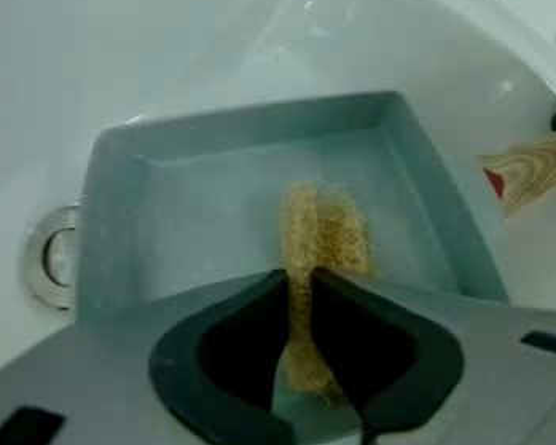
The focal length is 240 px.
Is the pan at x=211, y=187 further away from the camera than the yellow scrubber at x=327, y=225? -> Yes
The spot at pixel x=400, y=224 — depth? (in meters) -> About 0.142 metres
Give the 3D distance separating the yellow scrubber at x=327, y=225 and the spot at pixel x=196, y=61. (in meters) -> About 0.163 metres
Kindly provide the distance between the pan at x=211, y=187 and the spot at pixel x=400, y=224. (in meters) -> About 0.121 metres
Along the viewing direction, how far away is the spot at pixel x=142, y=192? (in meters) -> About 0.145 metres
Let me know the depth of the spot at pixel x=458, y=31. (in meters) -> About 0.121 metres
please estimate depth for the spot at pixel x=196, y=61
(in meters) -> About 0.160 metres
